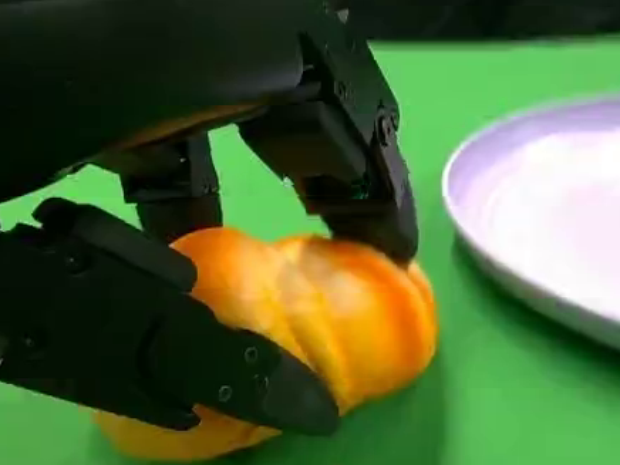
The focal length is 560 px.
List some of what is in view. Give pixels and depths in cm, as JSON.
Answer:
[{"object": "plate", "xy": [619, 228], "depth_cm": 22.5}]

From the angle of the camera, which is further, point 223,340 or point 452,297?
point 452,297

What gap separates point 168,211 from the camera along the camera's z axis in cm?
16.3

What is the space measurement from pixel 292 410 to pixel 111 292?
0.049m

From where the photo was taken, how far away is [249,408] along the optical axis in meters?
0.115

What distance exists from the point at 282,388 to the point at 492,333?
95 millimetres

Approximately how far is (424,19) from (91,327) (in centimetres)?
114.9

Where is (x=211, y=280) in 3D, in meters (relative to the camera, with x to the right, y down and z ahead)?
(-0.023, 0.011, 0.132)

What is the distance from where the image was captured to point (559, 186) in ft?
0.837

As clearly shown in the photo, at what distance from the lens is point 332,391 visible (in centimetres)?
13.7

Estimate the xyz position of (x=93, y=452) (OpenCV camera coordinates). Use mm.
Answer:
(-64, 66, 164)

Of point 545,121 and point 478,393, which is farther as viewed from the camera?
point 545,121

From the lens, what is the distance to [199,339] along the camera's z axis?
10.6 cm

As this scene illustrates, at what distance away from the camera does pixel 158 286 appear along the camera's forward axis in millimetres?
101

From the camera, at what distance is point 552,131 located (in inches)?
11.23

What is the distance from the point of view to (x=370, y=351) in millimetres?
144

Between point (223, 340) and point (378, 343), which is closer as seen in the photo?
point (223, 340)

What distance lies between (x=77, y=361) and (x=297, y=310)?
0.187 feet
